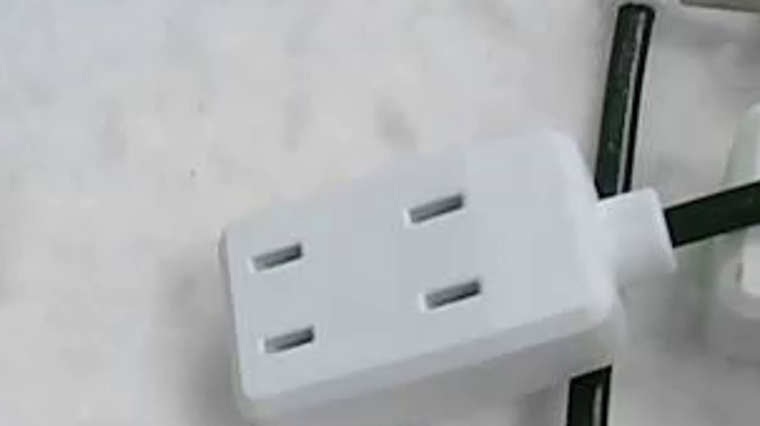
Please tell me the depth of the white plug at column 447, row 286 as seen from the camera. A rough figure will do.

Looks like 13 cm.

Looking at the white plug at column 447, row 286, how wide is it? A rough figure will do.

Maybe 3 cm.

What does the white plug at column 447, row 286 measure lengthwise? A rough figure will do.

Estimated 5 cm.

